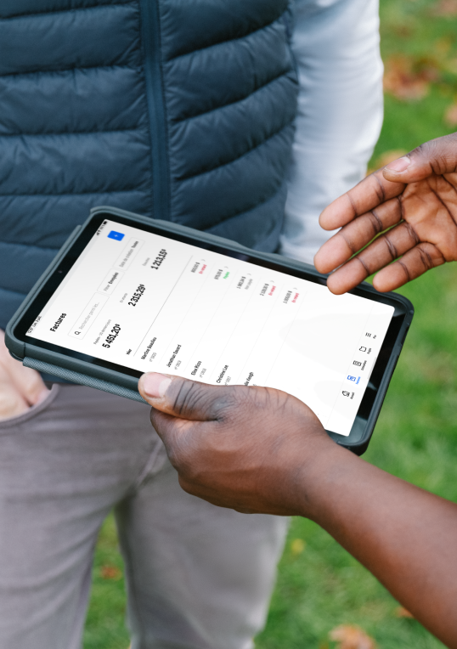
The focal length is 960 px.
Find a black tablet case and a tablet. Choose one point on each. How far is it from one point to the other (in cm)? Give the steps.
Black tablet case: at (131, 382), depth ≈ 56.6 cm
Tablet: at (210, 320), depth ≈ 59.5 cm
Difference across the image ≈ 5.9 cm
Depth difference = 59.5 − 56.6 = 2.9 cm
Straight-line distance = √(difference across the image² + depth difference²) = √(5.9² + 2.9²) = 6.6 cm
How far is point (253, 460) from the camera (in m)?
0.535
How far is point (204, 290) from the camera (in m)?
0.607
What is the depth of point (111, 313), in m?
0.590
